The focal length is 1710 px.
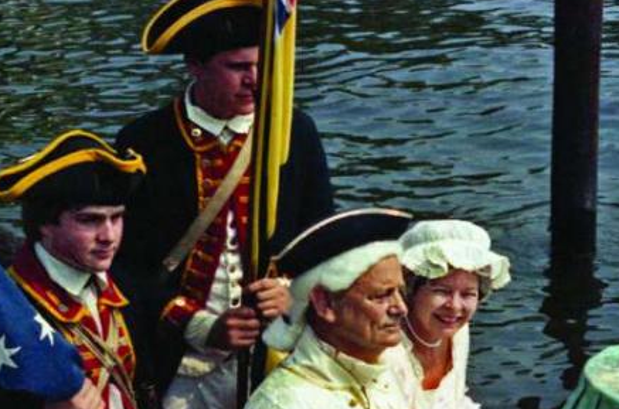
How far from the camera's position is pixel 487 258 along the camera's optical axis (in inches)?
245

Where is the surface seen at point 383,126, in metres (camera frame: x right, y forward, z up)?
(0.68, 15.86, 0.72)

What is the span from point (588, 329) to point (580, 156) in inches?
47.4

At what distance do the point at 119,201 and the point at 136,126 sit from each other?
90cm

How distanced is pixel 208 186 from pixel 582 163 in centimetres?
589

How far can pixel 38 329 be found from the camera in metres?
5.04

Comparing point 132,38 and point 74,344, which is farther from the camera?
point 132,38

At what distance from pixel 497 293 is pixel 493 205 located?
1.81 metres

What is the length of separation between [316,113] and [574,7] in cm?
550

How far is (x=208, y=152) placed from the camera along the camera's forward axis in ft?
20.4

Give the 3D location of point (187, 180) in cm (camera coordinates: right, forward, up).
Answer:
(-44, 623, 9)

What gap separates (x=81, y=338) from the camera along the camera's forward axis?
5554 millimetres

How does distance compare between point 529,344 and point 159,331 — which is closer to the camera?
point 159,331

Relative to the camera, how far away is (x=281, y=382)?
5.01 metres

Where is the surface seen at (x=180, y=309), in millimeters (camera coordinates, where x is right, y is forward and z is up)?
(-465, 6166, -378)

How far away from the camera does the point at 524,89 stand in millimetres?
17009

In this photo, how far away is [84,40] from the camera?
19.8 m

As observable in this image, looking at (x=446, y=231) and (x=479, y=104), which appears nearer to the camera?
(x=446, y=231)

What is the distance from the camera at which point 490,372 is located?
34.6ft

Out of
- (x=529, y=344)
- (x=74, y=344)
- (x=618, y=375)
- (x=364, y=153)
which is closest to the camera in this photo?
(x=618, y=375)

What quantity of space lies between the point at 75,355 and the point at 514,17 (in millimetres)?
15184

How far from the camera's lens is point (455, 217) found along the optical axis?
13.4 meters

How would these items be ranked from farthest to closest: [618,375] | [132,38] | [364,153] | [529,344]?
[132,38], [364,153], [529,344], [618,375]
